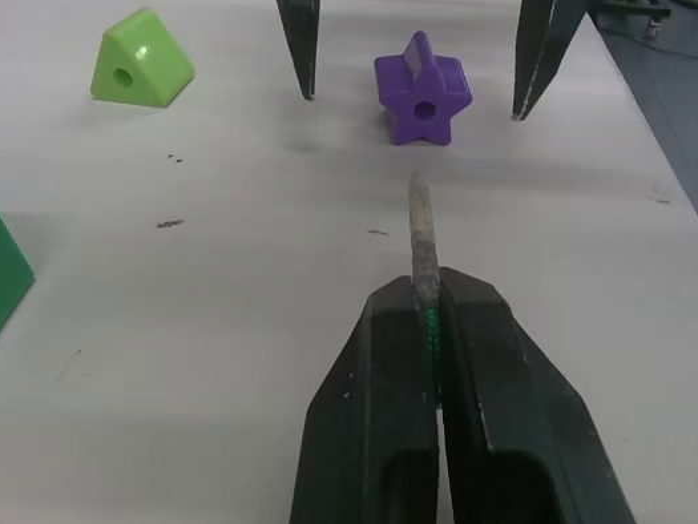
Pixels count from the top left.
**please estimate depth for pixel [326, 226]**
That's 15.9 cm.

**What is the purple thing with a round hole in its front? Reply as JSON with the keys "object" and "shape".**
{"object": "bead", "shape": "star"}

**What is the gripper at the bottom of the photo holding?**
The end of a green string with a stiff, greyish tip

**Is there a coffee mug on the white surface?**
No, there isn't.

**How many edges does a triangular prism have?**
A triangular prism has nine edges.

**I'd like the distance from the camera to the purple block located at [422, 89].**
It's roughly 17.4 cm from the lens.

